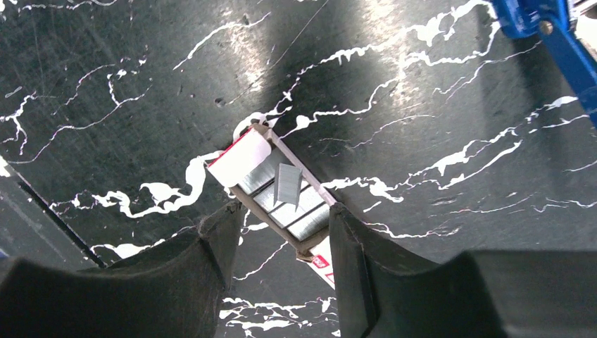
Input: The staples at pixel (272, 172) — depth?
Output: 16.2 cm
Input: Tell me the distance from the viewpoint to the glossy table at pixel (384, 28).
Output: 13.2 cm
Input: Depth of the surface at (384, 225) from the viewer?
Output: 18.1 cm
